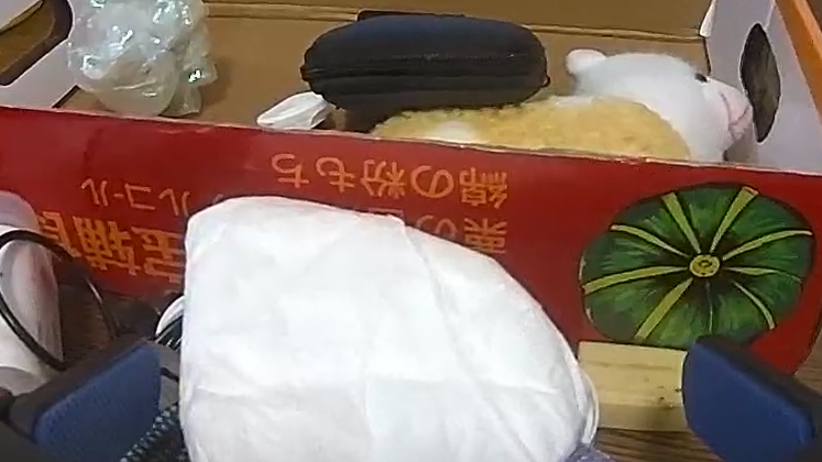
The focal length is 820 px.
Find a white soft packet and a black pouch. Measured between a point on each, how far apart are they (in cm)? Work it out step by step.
White soft packet: pixel (380, 402), depth ≈ 14.6 cm
Black pouch: pixel (385, 64), depth ≈ 23.7 cm
Offset in the image plane ≈ 7.0 cm
Depth offset = 23.7 - 14.6 = 9.1 cm
Straight-line distance = √(offset in the image plane² + depth offset²) = √(7.0² + 9.1²) = 11.5 cm
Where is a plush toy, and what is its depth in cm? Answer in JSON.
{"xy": [636, 103], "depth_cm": 23.2}
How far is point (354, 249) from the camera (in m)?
0.17
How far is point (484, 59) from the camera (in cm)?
23.3
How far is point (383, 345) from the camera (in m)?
0.16
